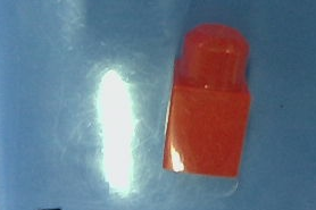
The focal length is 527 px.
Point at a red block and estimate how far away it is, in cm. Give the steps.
Position in the image: (207, 113)
Opposite edges: (200, 174), (220, 25)
Size in the image = √((220 - 200)² + (174 - 25)²) = 150 px
Physical size ≈ 6.1 cm
Distance from the camera = focal length × physical size / size in the image = 527 × 6.1 / 150 = 21.4 cm
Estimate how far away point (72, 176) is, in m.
0.249
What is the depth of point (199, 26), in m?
0.222
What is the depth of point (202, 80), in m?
0.207
